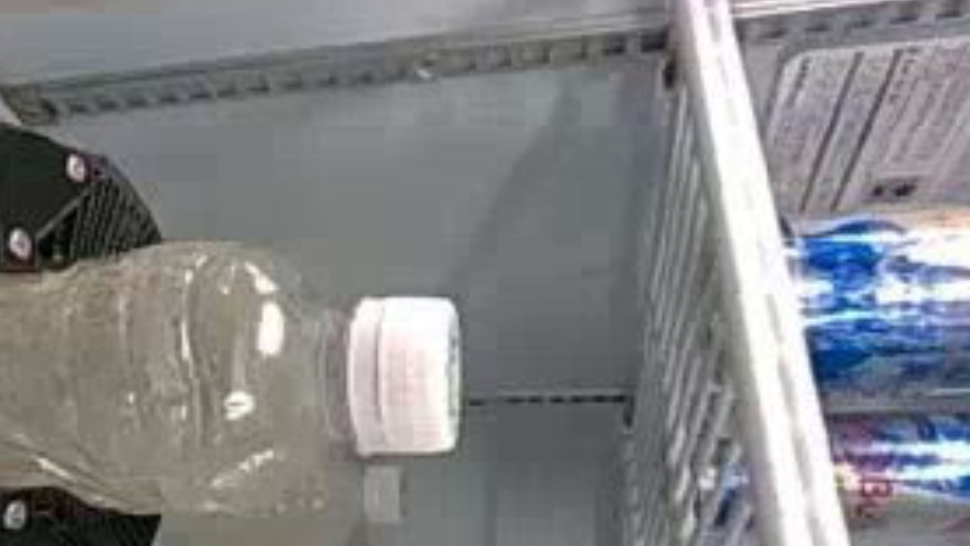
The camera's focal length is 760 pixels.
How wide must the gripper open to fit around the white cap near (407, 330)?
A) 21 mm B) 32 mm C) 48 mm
A) 21 mm
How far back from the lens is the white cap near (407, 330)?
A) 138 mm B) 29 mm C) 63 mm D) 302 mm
A) 138 mm
